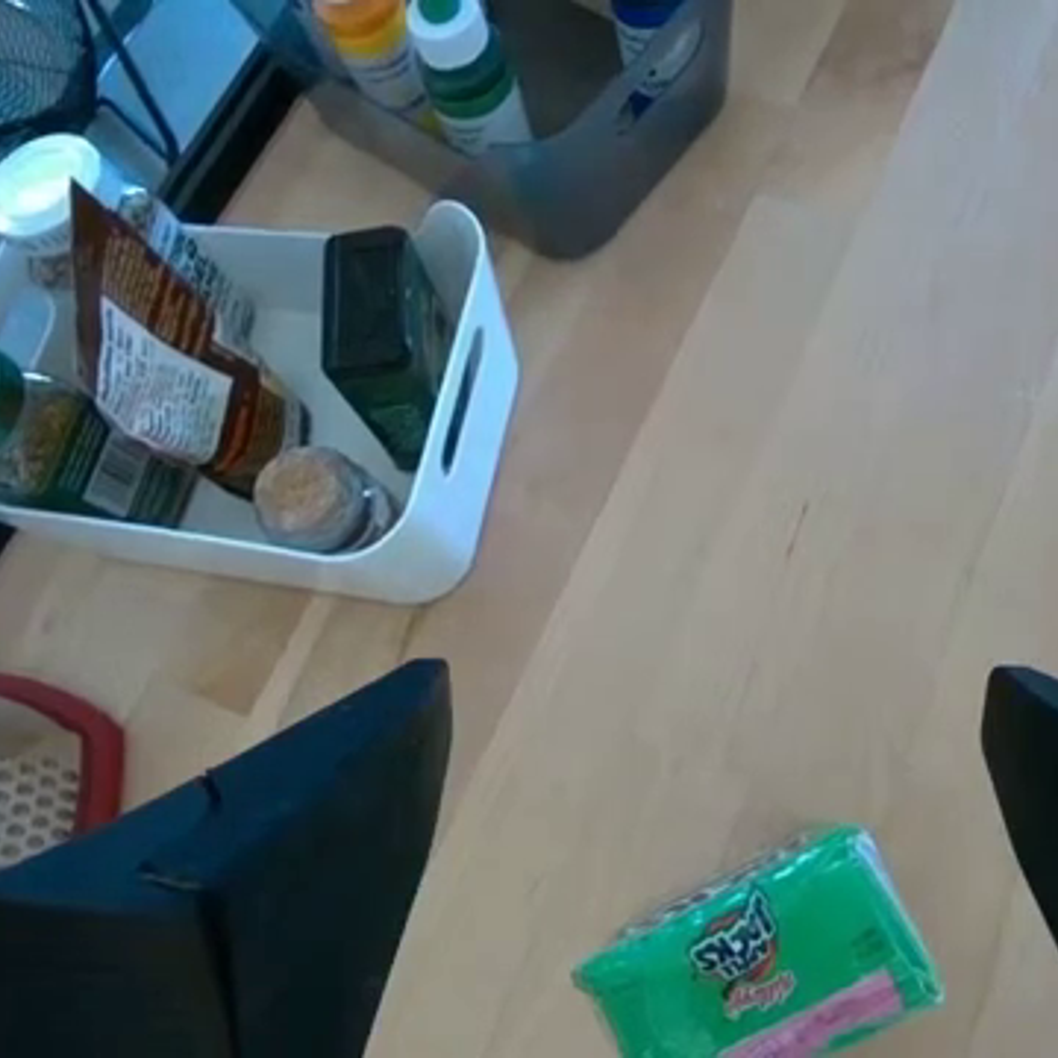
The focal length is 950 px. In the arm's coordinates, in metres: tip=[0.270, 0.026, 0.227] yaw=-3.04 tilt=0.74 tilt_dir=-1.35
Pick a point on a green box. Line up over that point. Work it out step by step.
Green box: at (765, 947)
Going straight down, the gripper lands at: (735, 853)
Error right in the image ≈ 0.006 m
Error up in the image ≈ -0.029 m
Image right, in the arm's axes = (cos(yaw), sin(yaw)) = (cos(-3.04), sin(-3.04)) = (-0.995, -0.101)
Image up, in the arm's axes = (-sin(yaw), cos(yaw)) = (0.101, -0.995)
Move = error right · image right + error up · image up = 0.006 · (-0.995, -0.101) + (-0.029) · (0.101, -0.995) = (-0.009, 0.028) m
Goal = tip + move = (0.270, 0.026) + (-0.009, 0.028) = (0.261, 0.054) m
Length of the move = √((-0.009)² + 0.028²) = 0.029 m
Lined up before moving (within 0.02 m)? 0.029 ≥ 0.02, so no
